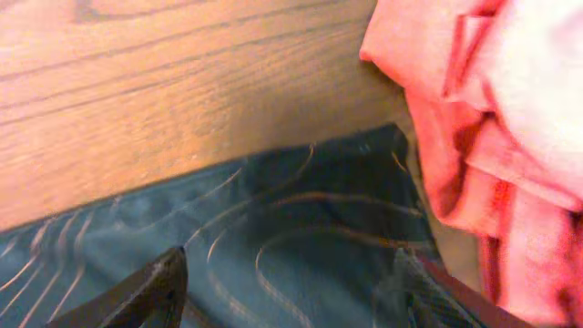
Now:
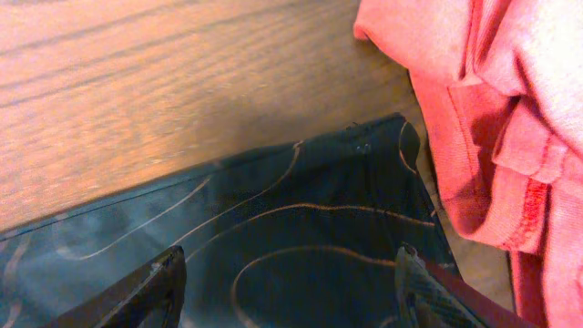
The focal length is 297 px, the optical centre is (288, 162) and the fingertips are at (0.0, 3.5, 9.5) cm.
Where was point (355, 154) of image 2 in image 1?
[358, 154]
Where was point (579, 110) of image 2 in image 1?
[532, 126]
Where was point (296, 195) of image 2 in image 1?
[310, 185]
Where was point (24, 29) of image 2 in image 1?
[85, 43]
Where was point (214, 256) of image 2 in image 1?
[243, 232]
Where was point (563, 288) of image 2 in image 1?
[518, 263]
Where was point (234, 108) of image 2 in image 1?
[260, 114]
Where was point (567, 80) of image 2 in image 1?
[523, 102]
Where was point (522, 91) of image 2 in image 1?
[490, 109]
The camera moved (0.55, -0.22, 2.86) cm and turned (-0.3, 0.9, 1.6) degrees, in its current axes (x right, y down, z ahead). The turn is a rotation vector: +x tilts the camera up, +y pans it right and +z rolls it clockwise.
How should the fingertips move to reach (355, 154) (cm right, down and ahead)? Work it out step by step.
Match in image 1: (358, 154)
Lens distortion: small
Corrected for the turn = (358, 154) rotated by (0.3, -0.9, -1.6) degrees = (353, 151)
Parallax in y = 151 - 154 = -3 px, too small to triangulate
Depth ~ 11.8 cm
Right of the camera = (x - centre x) * depth / focal length = (355 - 288) * 11.8 / 297 = 2.7 cm
Down from the camera = (y - centre y) * depth / focal length = (154 - 162) * 11.8 / 297 = -0.3 cm
Offset = (right, down, depth) - fingertips = (2.7, -0.3, 11.8) - (0.0, 3.5, 9.5) = (2.7, -3.8, 2.3) cm
Between the fingers? no
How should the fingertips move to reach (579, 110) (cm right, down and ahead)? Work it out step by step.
Match in image 1: (532, 126)
Lens distortion: small
Corrected for the turn = (532, 126) rotated by (0.3, -0.9, -1.6) degrees = (523, 118)
Parallax in x = 523 - 579 = -56 px
Pixels from centre = 523 - 288 = 235 px
Depth = (focal length * move right - pixels from centre * move ahead) / parallax = (297 * 0.55 - 235 * 2.86) / (-56) = (163.35 - 672.1) / (-56) = -508.75 / (-56) = 9.1 cm
Right of the camera = (x - centre x) * depth / focal length = (579 - 288) * 9.1 / 297 = 8.9 cm
Down from the camera = (y - centre y) * depth / focal length = (110 - 162) * 9.1 / 297 = -1.6 cm
Offset = (right, down, depth) - fingertips = (8.9, -1.6, 9.1) - (0.0, 3.5, 9.5) = (8.9, -5.1, -0.4) cm
Between the fingers? no
